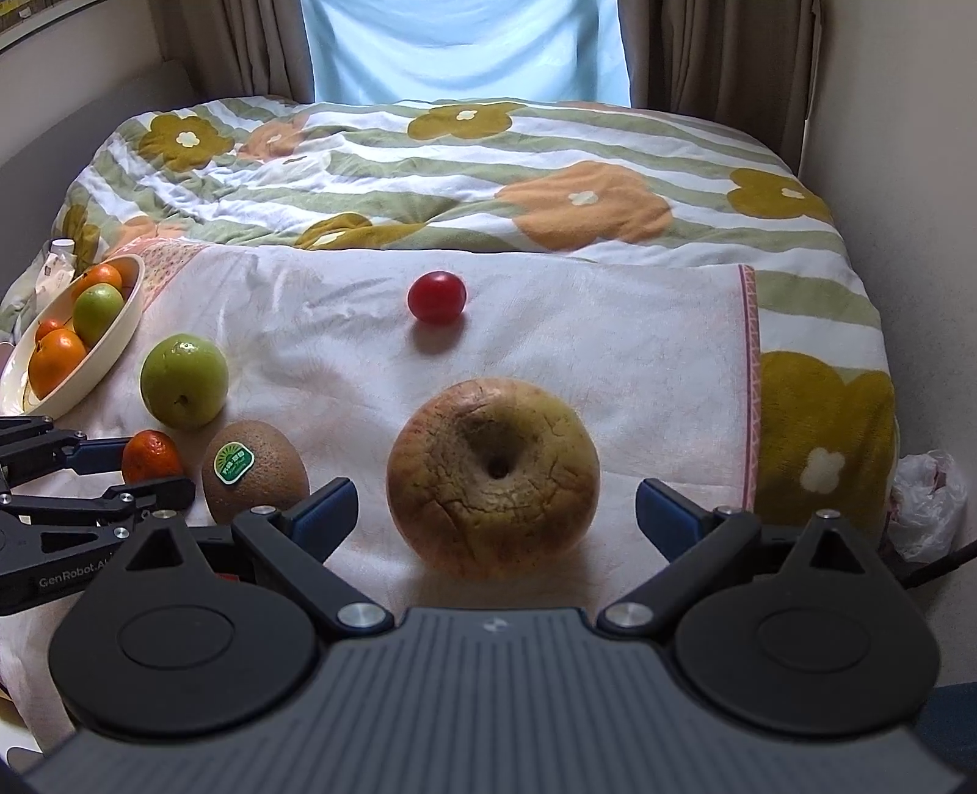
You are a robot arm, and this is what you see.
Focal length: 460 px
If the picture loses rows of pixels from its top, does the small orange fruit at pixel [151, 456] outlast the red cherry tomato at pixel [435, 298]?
yes
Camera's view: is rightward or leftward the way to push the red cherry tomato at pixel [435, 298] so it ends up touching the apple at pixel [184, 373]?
leftward
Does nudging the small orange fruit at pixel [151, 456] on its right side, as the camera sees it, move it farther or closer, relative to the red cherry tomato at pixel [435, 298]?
farther
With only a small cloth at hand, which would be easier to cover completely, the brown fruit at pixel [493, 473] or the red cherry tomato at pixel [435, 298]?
the red cherry tomato
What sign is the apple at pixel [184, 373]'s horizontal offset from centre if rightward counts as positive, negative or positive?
negative
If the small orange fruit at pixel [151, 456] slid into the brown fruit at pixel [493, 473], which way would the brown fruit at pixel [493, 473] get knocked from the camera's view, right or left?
right
